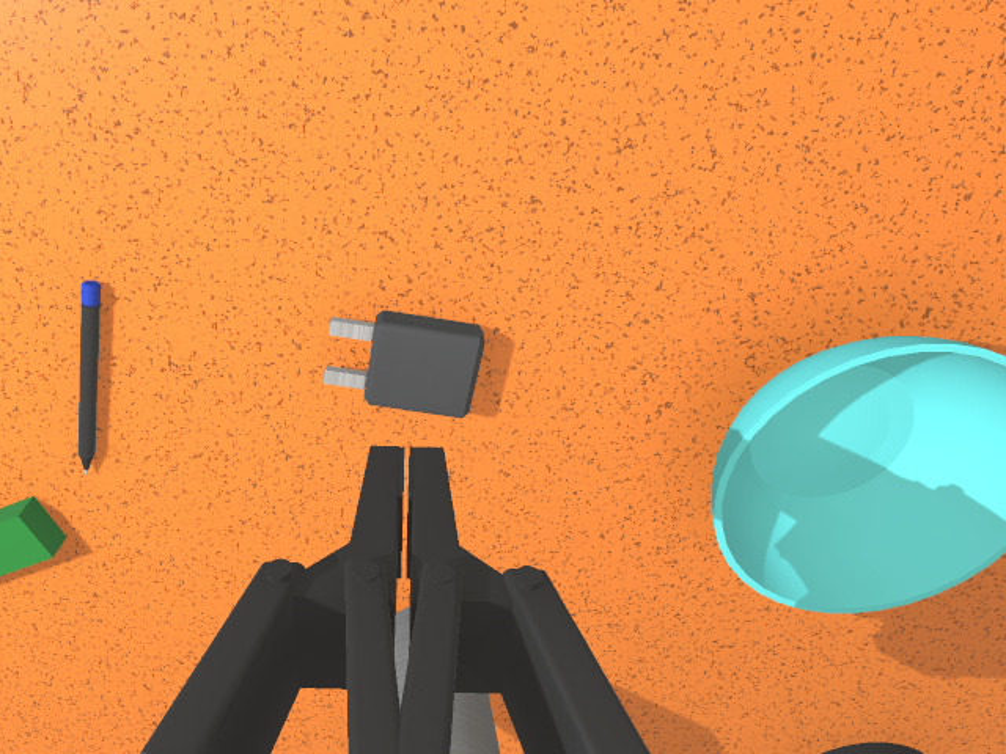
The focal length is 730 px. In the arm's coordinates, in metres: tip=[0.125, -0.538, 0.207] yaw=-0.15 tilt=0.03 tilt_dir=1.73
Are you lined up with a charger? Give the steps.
Charger: pixel (414, 362)
Where the gripper would land: (414, 284)
Offset right in the picture ≈ 0.001 m
Offset up in the picture ≈ -0.026 m
Picture right, in the arm's axes = (cos(yaw), sin(yaw)) = (cos(-0.15), sin(-0.15)) = (0.989, -0.149)
Picture up, in the arm's axes = (-sin(yaw), cos(yaw)) = (0.149, 0.989)
Move = offset right · picture right + offset up · picture up = 0.001 · (0.989, -0.149) + (-0.026) · (0.149, 0.989) = (-0.003, -0.026) m
Goal = tip + move = (0.125, -0.538) + (-0.003, -0.026) = (0.122, -0.564) m
Length of the move = √((-0.003)² + (-0.026)²) = 0.026 m
Lined up (within 0.02 m)? 0.026 ≥ 0.02, so no
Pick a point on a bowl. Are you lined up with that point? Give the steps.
Bowl: pixel (884, 473)
Where the gripper would land: (414, 284)
Offset right in the picture ≈ 0.206 m
Offset up in the picture ≈ -0.078 m
Picture right, in the arm's axes = (cos(yaw), sin(yaw)) = (cos(-0.15), sin(-0.15)) = (0.989, -0.149)
Picture up, in the arm's axes = (-sin(yaw), cos(yaw)) = (0.149, 0.989)
Move = offset right · picture right + offset up · picture up = 0.206 · (0.989, -0.149) + (-0.078) · (0.149, 0.989) = (0.192, -0.108) m
Goal = tip + move = (0.125, -0.538) + (0.192, -0.108) = (0.317, -0.646) m
Length of the move = √(0.192² + (-0.108)²) = 0.220 m
Lined up (within 0.02 m)? 0.220 ≥ 0.02, so no
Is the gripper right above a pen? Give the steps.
Pen: pixel (88, 369)
Where the gripper would land: (414, 284)
Offset right in the picture ≈ -0.134 m
Offset up in the picture ≈ -0.039 m
Picture right, in the arm's axes = (cos(yaw), sin(yaw)) = (cos(-0.15), sin(-0.15)) = (0.989, -0.149)
Picture up, in the arm's axes = (-sin(yaw), cos(yaw)) = (0.149, 0.989)
Move = offset right · picture right + offset up · picture up = -0.134 · (0.989, -0.149) + (-0.039) · (0.149, 0.989) = (-0.138, -0.019) m
Goal = tip + move = (0.125, -0.538) + (-0.138, -0.019) = (-0.013, -0.557) m
Length of the move = √((-0.138)² + (-0.019)²) = 0.139 m
Lined up (within 0.02 m)? 0.139 ≥ 0.02, so no
